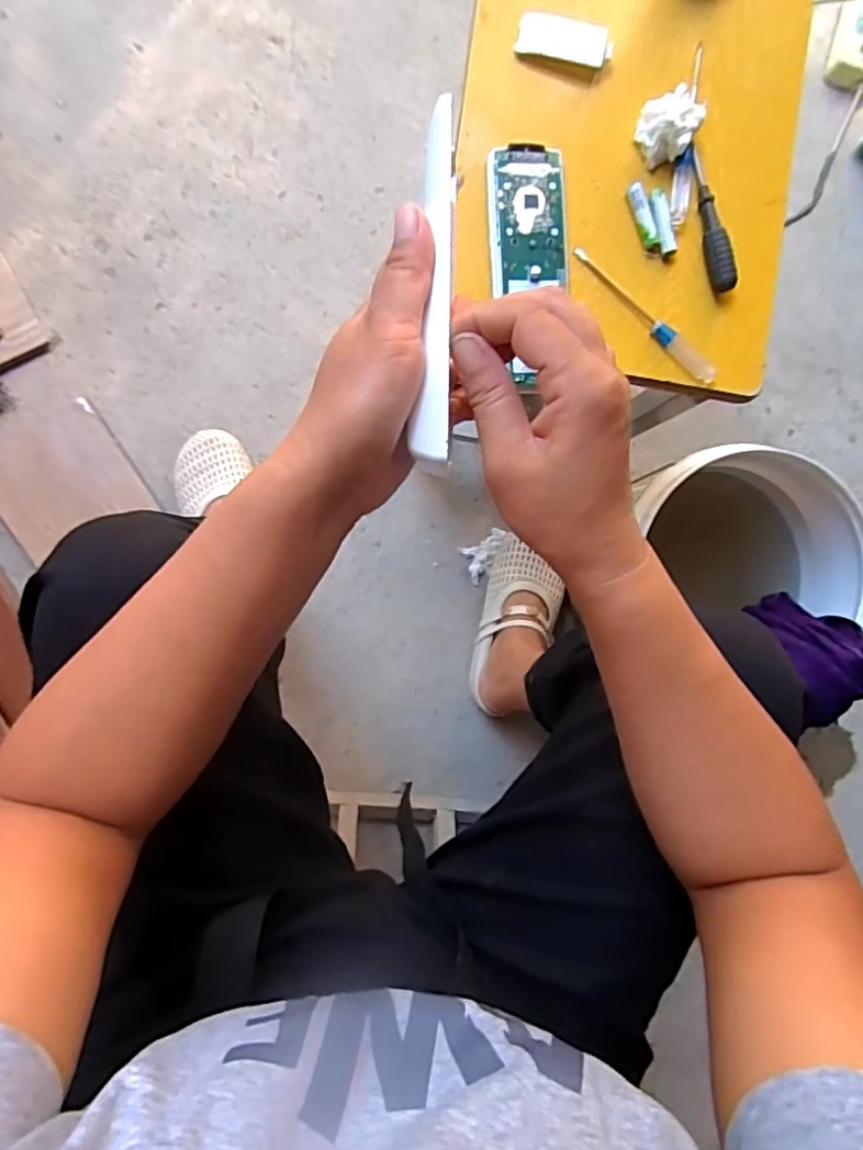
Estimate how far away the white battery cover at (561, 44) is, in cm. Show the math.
Edges: (517, 32), (611, 48)
Physical size across the line of sight: about 6.3 cm
Size in the image = sqrt((611 - 517)^2 + (48 - 32)^2) = 95 px
Focal length: about 620 px
Distance = focal length * physical size / size in the image = 620 * 6.3 / 95 = 41.1 cm
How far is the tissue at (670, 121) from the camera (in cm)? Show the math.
Edges: (634, 145), (706, 108)
Physical size across the line of sight: about 5.3 cm
Size in the image = sqrt((706 - 634)^2 + (145 - 108)^2) = 81 px
Distance = focal length * physical size / size in the image = 620 * 5.3 / 81 = 40.6 cm
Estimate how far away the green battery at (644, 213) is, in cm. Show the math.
Edges: (631, 183), (655, 254)
Physical size across the line of sight: about 5.0 cm
Size in the image = sqrt((655 - 631)^2 + (254 - 183)^2) = 75 px
Distance = focal length * physical size / size in the image = 620 * 5.0 / 75 = 41.3 cm
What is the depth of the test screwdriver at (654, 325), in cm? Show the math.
Edges: (575, 248), (711, 384)
Physical size across the line of sight: about 13.0 cm
Size in the image = sqrt((711 - 575)^2 + (384 - 248)^2) = 192 px
Distance = focal length * physical size / size in the image = 620 * 13.0 / 192 = 42.0 cm
